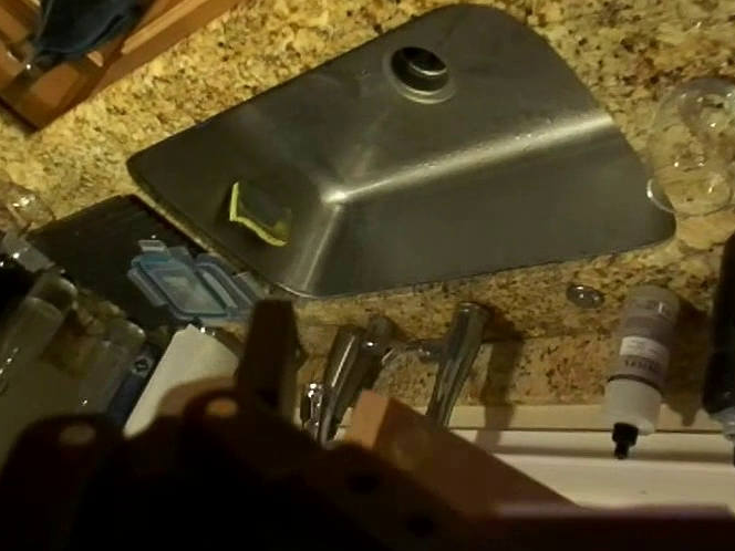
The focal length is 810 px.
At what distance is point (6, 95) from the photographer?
4.334ft

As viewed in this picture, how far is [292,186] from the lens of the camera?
146.7 cm

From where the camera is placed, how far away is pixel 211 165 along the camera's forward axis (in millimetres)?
1383

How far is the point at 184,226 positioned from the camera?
4.461ft

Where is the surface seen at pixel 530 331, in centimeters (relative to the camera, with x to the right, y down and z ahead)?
(24.0, 8.2, 119.4)

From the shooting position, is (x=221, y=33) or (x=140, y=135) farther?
(x=140, y=135)

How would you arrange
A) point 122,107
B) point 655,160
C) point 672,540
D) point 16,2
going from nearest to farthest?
1. point 672,540
2. point 655,160
3. point 122,107
4. point 16,2

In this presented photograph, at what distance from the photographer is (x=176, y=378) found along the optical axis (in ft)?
5.244

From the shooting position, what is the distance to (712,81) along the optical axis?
0.712 meters

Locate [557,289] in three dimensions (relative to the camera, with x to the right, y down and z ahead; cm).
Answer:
(25.4, 1.8, 108.4)

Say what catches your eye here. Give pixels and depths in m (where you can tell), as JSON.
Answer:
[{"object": "sink", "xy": [495, 199], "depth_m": 1.203}, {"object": "sponge", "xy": [259, 215], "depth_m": 1.417}, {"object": "glass", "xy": [704, 147]}]

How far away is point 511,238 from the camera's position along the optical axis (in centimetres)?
113.4

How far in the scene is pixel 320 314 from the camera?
1424 millimetres

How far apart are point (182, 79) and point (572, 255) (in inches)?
21.10

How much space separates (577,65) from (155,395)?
112.4 cm

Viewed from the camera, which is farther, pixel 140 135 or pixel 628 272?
pixel 140 135

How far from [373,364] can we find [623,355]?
52.6cm

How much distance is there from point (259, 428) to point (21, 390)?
1.740 m
